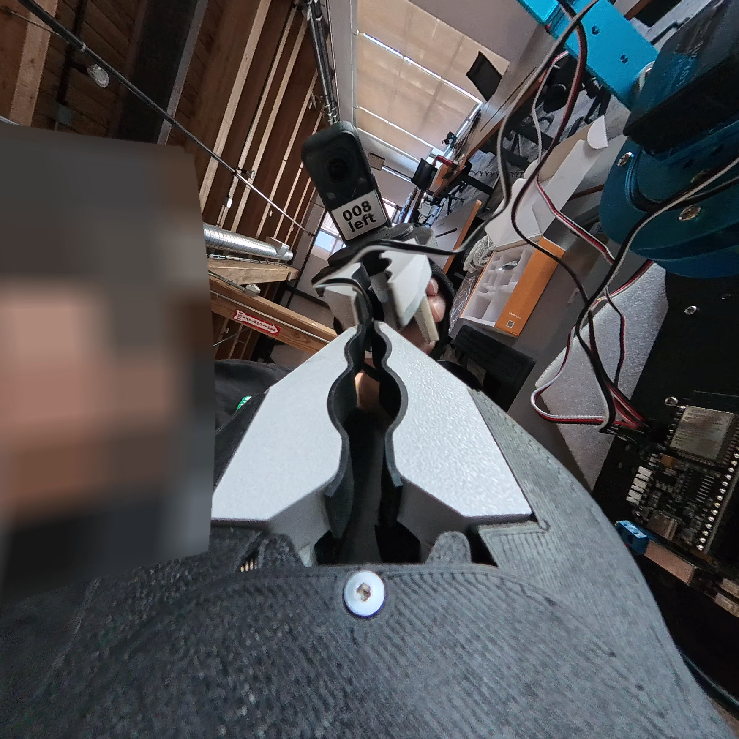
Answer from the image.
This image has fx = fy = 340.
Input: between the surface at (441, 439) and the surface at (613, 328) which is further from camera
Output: the surface at (613, 328)
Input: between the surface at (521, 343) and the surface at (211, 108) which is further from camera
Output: the surface at (211, 108)
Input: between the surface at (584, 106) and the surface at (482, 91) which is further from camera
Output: the surface at (482, 91)
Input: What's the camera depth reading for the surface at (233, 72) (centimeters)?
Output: 340 cm
